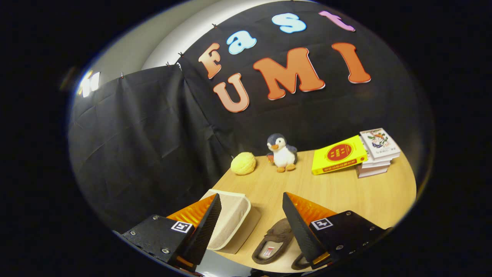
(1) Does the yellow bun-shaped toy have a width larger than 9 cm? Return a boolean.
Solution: true
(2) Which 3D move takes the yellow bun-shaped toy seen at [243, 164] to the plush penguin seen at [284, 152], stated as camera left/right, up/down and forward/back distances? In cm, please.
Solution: right by 23.1 cm, up by 8.9 cm and back by 9.5 cm
